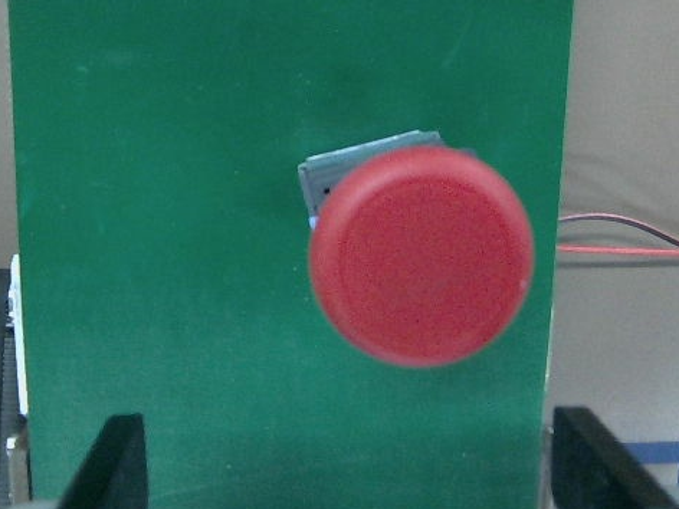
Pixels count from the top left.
Which direction along the image's vertical axis must the gripper shift to point at the red button?
Answer:
up
how far left-right is the red button relative to the hand
Answer in metres.
Answer:
right 0.015 m
